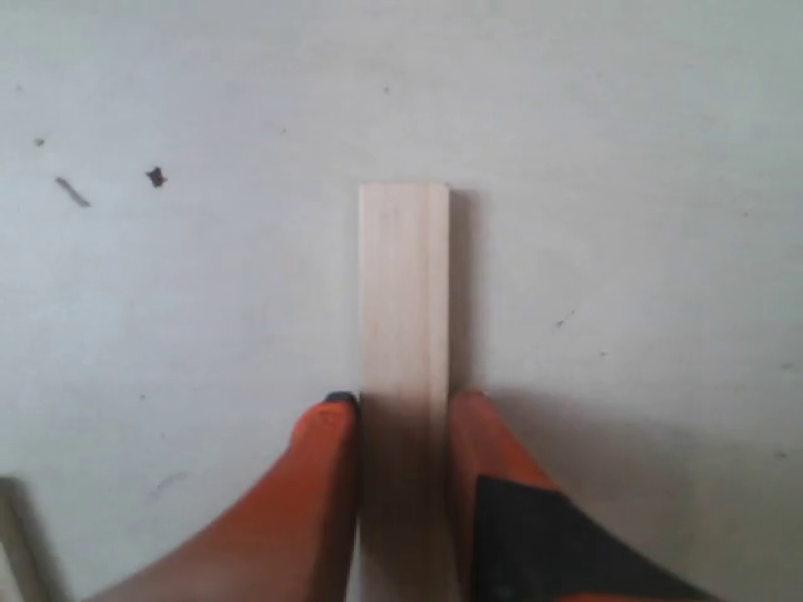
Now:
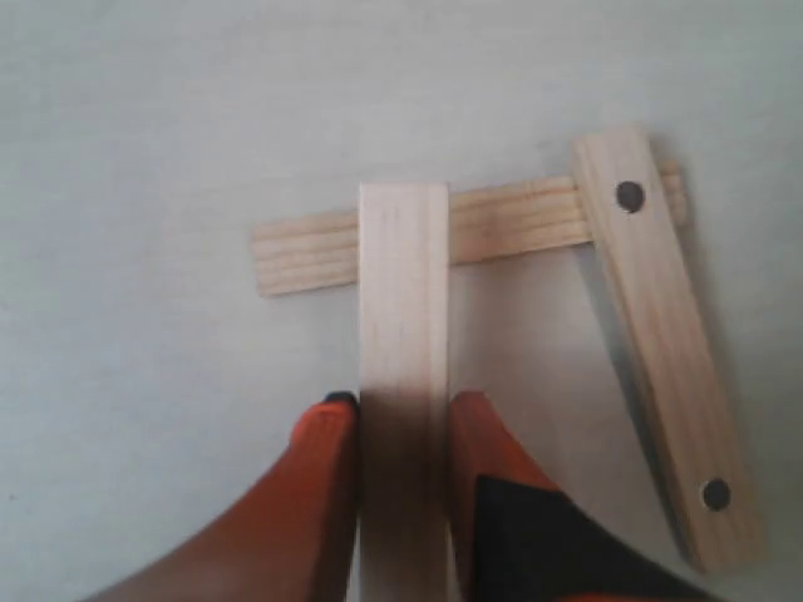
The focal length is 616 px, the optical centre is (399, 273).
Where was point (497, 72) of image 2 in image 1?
out of view
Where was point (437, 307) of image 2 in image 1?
moved
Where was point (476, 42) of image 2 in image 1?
out of view
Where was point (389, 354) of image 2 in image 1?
moved
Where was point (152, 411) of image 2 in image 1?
[542, 35]
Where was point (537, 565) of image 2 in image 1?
on the gripper
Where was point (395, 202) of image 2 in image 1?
moved
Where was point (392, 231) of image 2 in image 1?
moved
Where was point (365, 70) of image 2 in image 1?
out of view
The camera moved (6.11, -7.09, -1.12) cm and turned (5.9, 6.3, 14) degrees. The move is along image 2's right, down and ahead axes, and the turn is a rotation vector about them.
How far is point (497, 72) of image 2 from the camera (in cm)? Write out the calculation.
Same point in image 1: out of view, so can't triangulate
Depth ≈ 16.2 cm
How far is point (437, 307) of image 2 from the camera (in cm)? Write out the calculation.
Same point in image 1: it moved, so can't triangulate
Depth ≈ 10.6 cm
